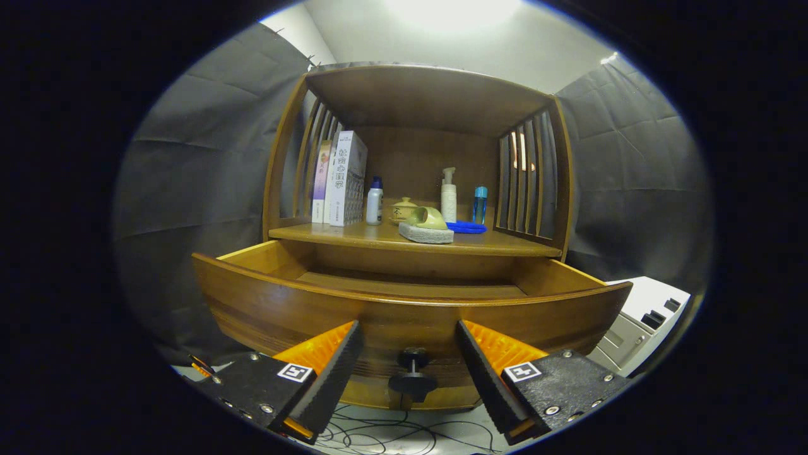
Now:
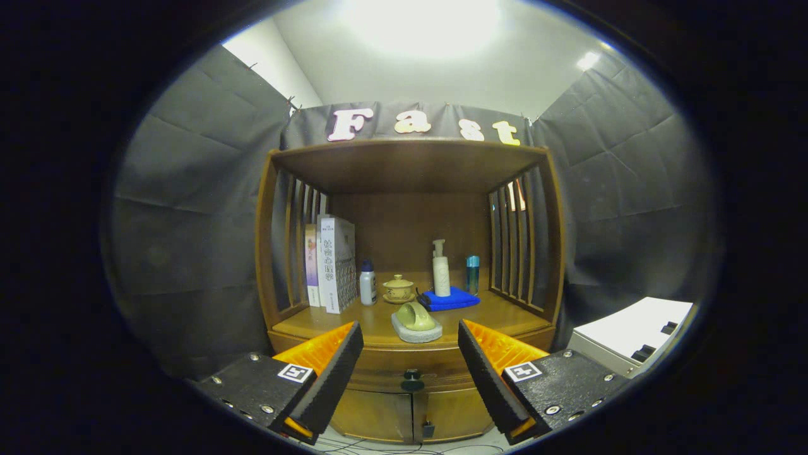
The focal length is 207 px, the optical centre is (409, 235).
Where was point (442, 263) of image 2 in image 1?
[450, 190]
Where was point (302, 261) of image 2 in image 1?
[312, 177]
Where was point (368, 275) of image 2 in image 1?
[377, 192]
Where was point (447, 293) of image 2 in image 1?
[453, 221]
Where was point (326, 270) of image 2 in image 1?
[337, 178]
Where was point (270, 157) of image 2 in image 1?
[304, 77]
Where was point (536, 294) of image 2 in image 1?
[544, 228]
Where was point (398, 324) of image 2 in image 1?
[407, 225]
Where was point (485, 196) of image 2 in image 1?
[495, 140]
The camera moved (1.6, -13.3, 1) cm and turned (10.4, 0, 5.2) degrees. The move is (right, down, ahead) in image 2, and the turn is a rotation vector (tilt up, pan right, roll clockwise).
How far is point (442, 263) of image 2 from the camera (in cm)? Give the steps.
In image 1: (450, 190)
Lens distortion: too large to triangulate
Depth by eye ≈ 55.5 cm
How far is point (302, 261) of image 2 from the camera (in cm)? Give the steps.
In image 1: (312, 177)
Lens distortion: too large to triangulate
Depth by eye ≈ 44.4 cm
